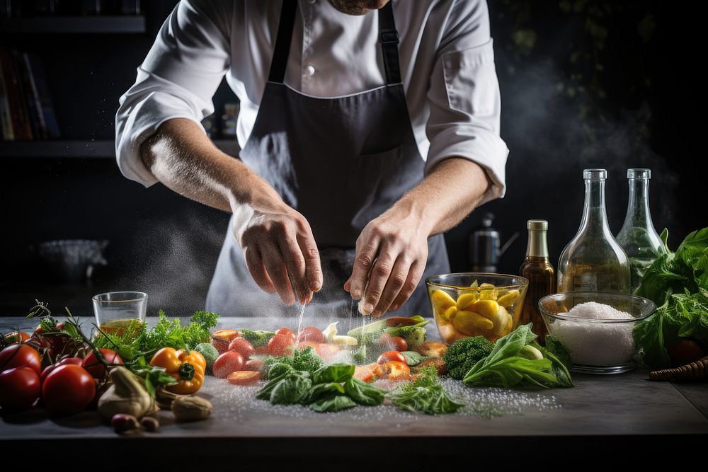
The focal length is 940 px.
Need the glass bottle at column 537, row 276's length. Give it in centimetres. Reply in plain English.
Answer: 18 centimeters end to end.
Any idea how wide the orange bell pepper at column 181, row 369 is? Give it in centimetres. Reply in plain English.
Answer: 7 centimeters or so.
How long is the bowl of sliced lemon at column 476, row 304 physically? Give it in centimetres. Reply in plain English.
Answer: 13 centimeters end to end.
How wide is the tomato at column 68, row 390 from the gripper's point of view? Give it in centimetres. Reply in plain English.
Answer: Approximately 7 centimeters.
